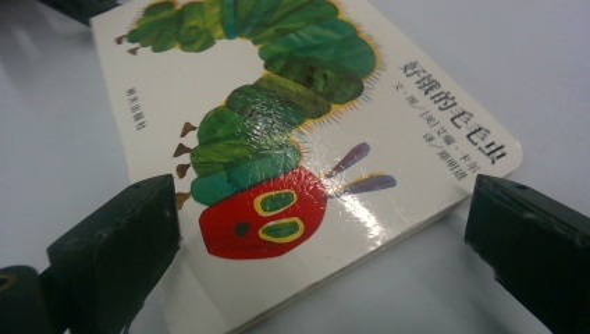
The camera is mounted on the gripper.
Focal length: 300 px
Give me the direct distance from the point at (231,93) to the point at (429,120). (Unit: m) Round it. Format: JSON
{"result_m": 0.07}
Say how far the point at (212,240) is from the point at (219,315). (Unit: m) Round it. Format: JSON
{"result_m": 0.02}
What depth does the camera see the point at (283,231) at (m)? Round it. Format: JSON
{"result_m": 0.09}
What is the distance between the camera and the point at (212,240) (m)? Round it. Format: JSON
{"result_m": 0.09}
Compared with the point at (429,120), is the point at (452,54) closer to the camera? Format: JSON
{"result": false}
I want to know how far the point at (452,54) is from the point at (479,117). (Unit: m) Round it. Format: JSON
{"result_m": 0.06}
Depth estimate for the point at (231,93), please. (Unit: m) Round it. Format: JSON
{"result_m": 0.12}
